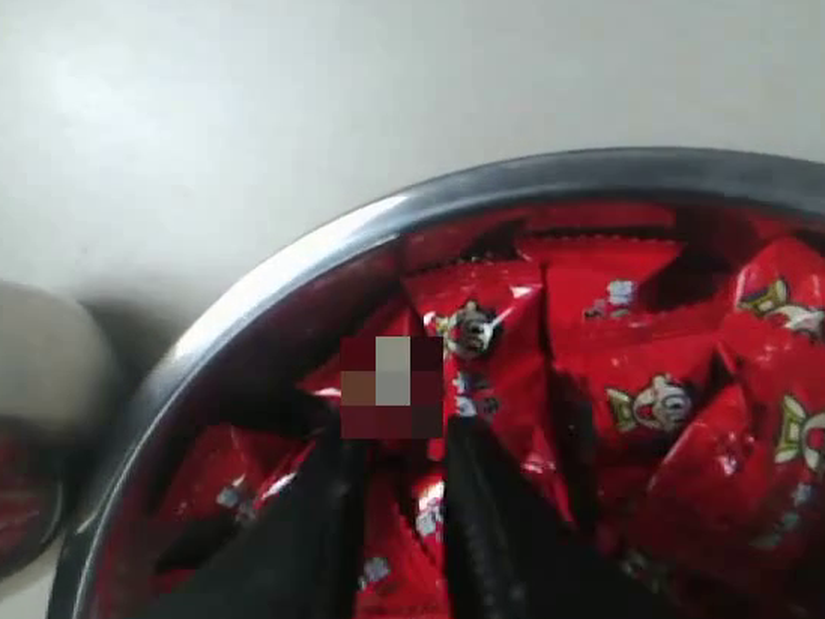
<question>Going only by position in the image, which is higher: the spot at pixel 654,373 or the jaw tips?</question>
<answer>The spot at pixel 654,373</answer>
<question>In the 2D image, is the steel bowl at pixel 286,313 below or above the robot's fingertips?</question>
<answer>Above</answer>
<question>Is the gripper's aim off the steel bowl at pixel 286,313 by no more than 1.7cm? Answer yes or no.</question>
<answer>No</answer>
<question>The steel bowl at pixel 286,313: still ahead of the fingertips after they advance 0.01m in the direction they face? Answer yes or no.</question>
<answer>Yes</answer>
